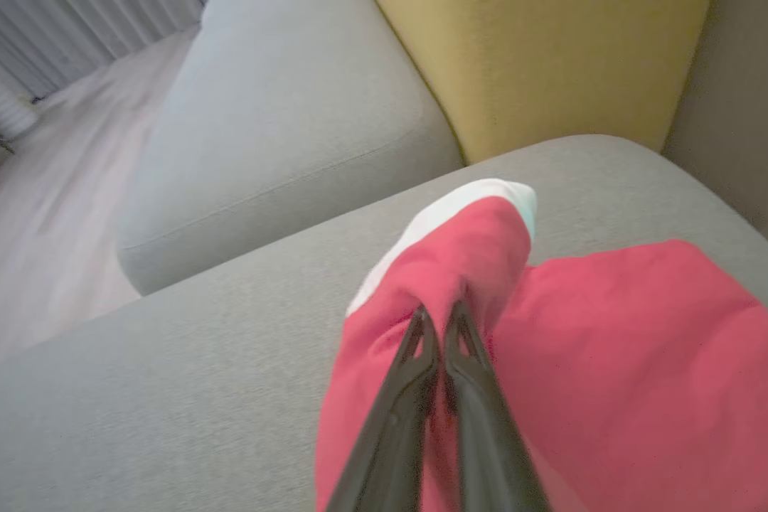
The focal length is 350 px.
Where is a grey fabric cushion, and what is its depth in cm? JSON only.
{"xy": [301, 126], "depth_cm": 52.7}
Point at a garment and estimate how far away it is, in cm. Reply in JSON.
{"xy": [655, 393], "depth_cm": 18.5}
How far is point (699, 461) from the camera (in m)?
0.166
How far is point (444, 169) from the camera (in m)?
0.539
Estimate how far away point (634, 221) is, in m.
0.284
